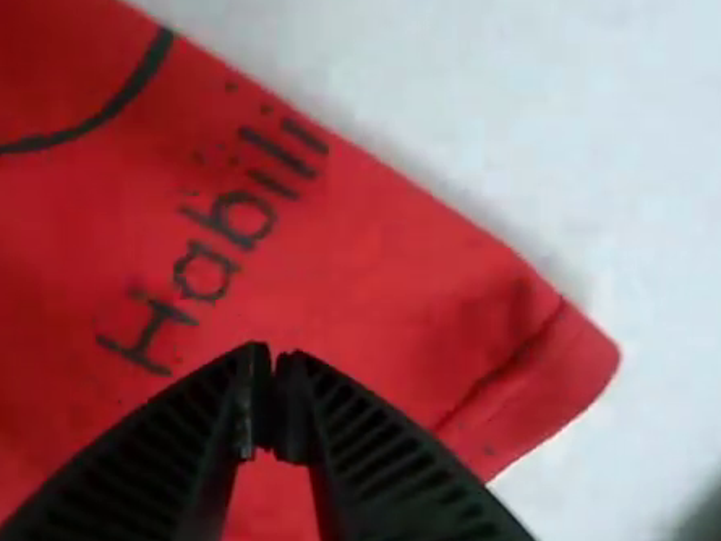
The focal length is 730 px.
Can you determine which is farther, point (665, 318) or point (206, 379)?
point (665, 318)

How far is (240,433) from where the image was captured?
0.384 feet

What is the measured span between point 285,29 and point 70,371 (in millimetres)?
90

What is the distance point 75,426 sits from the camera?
169 mm

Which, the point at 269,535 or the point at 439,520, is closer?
the point at 439,520

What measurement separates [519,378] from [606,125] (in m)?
0.060

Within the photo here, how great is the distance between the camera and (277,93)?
149 millimetres

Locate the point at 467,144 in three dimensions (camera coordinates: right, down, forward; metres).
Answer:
(0.023, -0.027, 0.157)

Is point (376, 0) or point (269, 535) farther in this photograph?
point (269, 535)

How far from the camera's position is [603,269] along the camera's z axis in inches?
6.69

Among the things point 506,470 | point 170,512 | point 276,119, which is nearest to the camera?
point 170,512

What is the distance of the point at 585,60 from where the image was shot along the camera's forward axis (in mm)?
154

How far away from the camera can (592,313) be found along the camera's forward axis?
17.4 cm

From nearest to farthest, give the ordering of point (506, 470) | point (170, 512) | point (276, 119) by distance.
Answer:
point (170, 512) < point (276, 119) < point (506, 470)

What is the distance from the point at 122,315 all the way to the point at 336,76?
0.232ft

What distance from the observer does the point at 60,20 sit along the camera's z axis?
13.9 centimetres

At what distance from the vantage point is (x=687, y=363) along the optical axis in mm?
181

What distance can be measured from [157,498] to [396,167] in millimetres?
89

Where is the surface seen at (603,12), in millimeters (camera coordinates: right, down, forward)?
(49, -52, 151)

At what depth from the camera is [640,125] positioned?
0.524 ft

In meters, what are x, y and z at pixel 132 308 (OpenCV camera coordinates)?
(-0.051, 0.009, 0.161)

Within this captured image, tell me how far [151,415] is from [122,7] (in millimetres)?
81
